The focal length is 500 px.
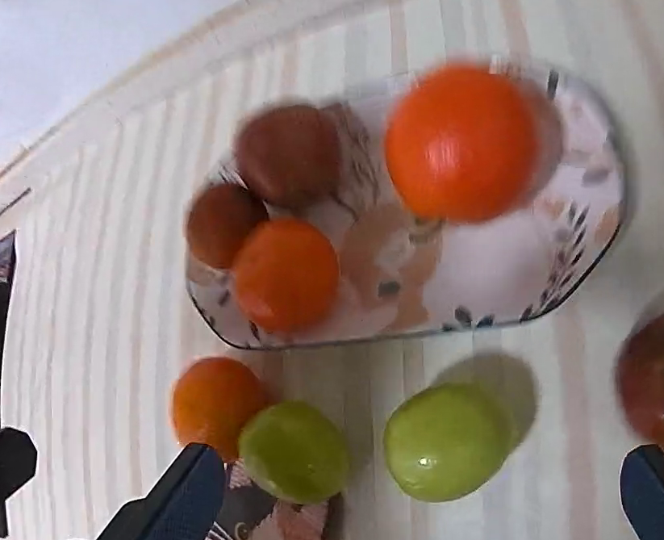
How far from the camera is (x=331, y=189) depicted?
0.30 meters

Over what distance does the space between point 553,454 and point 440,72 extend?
0.647 feet

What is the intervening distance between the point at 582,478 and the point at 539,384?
0.177 ft

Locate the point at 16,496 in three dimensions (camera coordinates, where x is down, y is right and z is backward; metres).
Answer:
(0.254, -0.395, -0.468)

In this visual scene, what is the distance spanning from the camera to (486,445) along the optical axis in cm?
19.9

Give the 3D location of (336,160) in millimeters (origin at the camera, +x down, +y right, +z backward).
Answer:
(-65, 1, -294)

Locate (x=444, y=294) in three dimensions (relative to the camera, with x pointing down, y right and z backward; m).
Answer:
(0.013, 0.060, -0.262)

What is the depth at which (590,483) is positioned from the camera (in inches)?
8.07

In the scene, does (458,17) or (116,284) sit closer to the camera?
(458,17)

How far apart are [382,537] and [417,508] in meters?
0.03

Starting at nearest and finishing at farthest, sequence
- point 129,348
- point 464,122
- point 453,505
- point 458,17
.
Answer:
point 464,122 → point 453,505 → point 458,17 → point 129,348

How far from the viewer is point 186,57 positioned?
42.9 cm

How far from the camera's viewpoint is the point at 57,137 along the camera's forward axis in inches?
20.68

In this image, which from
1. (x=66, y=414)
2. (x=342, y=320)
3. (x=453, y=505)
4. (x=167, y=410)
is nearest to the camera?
(x=453, y=505)

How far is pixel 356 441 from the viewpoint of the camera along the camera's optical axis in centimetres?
27.5

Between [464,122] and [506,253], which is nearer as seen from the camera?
[464,122]

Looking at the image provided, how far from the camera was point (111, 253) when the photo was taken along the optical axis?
0.45 m

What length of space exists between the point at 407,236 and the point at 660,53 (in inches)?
8.00

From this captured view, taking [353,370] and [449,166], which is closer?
[449,166]

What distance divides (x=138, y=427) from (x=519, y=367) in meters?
0.30

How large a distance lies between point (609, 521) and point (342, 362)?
175 mm

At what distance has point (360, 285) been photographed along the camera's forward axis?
29.2 cm

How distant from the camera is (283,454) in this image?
0.800ft
